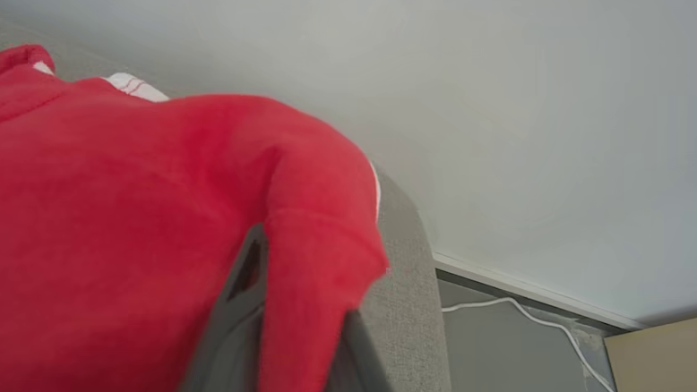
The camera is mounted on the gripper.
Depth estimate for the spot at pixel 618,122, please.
The camera is 47.5 centimetres from the spot at pixel 618,122.
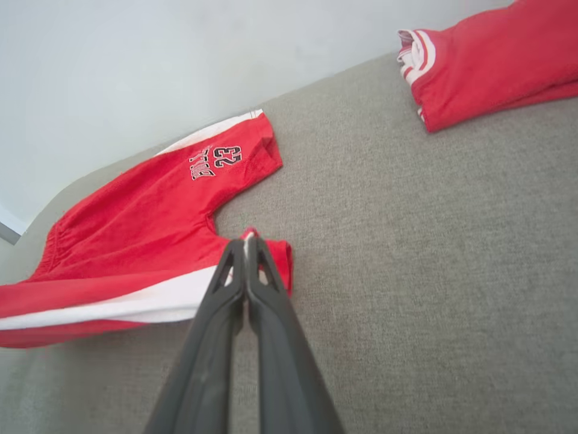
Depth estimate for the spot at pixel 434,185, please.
The camera is 20.1 centimetres from the spot at pixel 434,185.
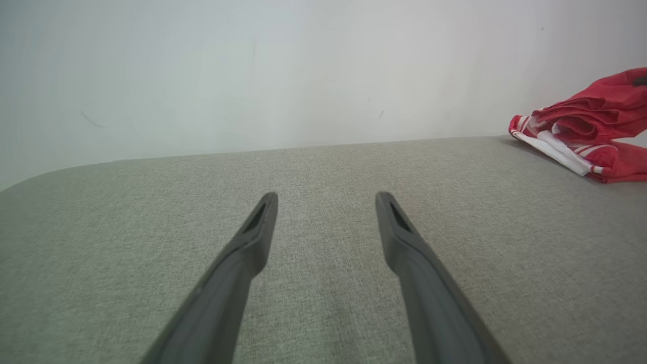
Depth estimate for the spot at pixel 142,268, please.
The camera is 16.4 centimetres from the spot at pixel 142,268.
